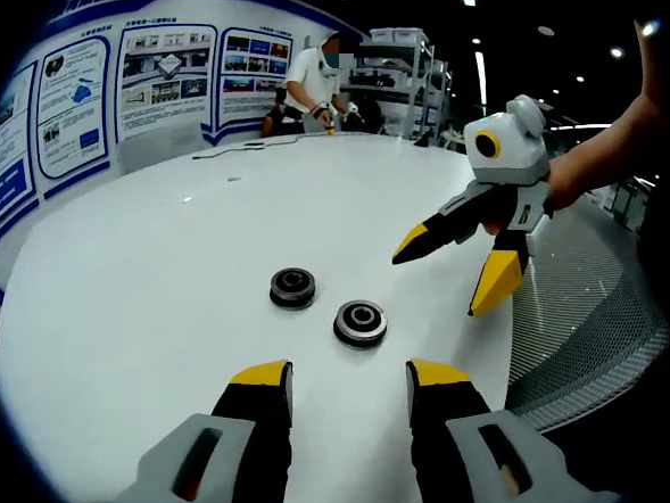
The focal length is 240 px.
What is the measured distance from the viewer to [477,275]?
274mm

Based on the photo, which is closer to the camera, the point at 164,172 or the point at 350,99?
the point at 164,172

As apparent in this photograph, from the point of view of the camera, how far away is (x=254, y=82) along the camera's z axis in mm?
1990

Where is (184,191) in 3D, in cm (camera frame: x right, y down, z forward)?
(-34.5, -13.5, 46.3)

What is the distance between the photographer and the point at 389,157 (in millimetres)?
874

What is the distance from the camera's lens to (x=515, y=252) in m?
0.12

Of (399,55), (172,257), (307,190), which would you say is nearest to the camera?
(172,257)

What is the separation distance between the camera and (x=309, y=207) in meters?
0.41

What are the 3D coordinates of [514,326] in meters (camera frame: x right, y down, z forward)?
(0.208, 0.088, 0.214)

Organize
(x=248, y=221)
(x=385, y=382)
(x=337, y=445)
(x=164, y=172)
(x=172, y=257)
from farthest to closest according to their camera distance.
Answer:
(x=164, y=172) > (x=248, y=221) > (x=172, y=257) > (x=385, y=382) > (x=337, y=445)

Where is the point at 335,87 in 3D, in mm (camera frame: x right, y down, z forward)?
(-14, -1233, 1508)

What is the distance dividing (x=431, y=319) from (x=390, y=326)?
4.4 cm

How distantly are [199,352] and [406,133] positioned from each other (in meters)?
2.62

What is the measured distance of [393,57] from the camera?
2.13 meters

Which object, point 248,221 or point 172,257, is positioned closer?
point 172,257

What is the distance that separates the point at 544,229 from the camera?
0.410ft

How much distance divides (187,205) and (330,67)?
1398 millimetres

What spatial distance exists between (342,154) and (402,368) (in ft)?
2.69

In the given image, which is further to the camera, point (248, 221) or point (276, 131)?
point (276, 131)

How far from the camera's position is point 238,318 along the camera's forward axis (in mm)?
201

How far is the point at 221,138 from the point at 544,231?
2.61 metres

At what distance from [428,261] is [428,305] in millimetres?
84

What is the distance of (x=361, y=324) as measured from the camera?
0.594ft
